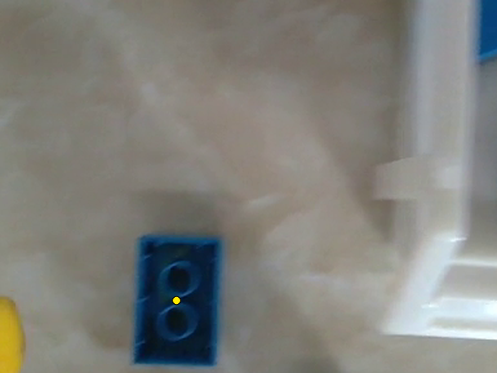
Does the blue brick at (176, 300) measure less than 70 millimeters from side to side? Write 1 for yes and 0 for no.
1

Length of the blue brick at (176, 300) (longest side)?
Approx. 48 millimeters

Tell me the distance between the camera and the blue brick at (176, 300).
Approx. 198 millimeters

